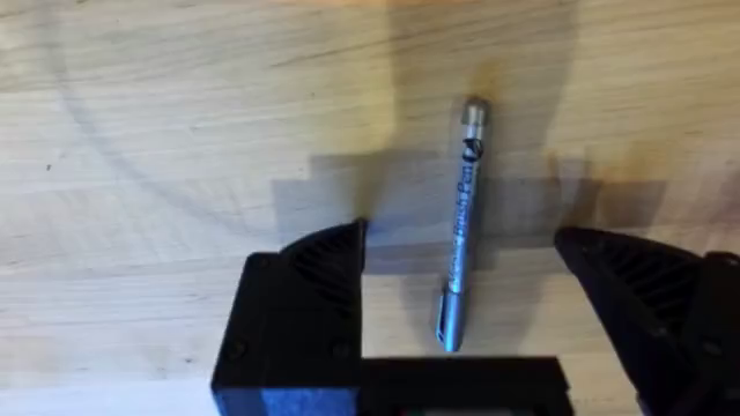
What's the z-distance of the silvery pen near (461, 225) from the camera? Answer in inches. Tell me briefly.
Approximately 7.9 in.
Please tell me the depth of the spot at (649, 24) as seen from the camera. Answer in inches. Tell me briefly.
Around 6.4 in.
Compute the depth of the table near (140, 151) in camera coordinates. Answer in inches. Tell me briefly.
About 7.4 in from the camera.
What's the range from the camera to the spot at (501, 36)? Answer in inches. Tell me briefly.
6.5 in or so.
Could you work out the distance between the silvery pen near (461, 225) and the table near (140, 151)? Answer in inches. Tell me briefly.
Looks like 5.9 in.
Distance between the spot at (116, 162) and the spot at (298, 134) please
Answer in inches. Answer in a sentence.
My estimate is 3.4 in.
What's the distance to the spot at (298, 134) from the camera position? Answer in inches. Answer in a sentence.
The spot at (298, 134) sits about 7.3 in away.
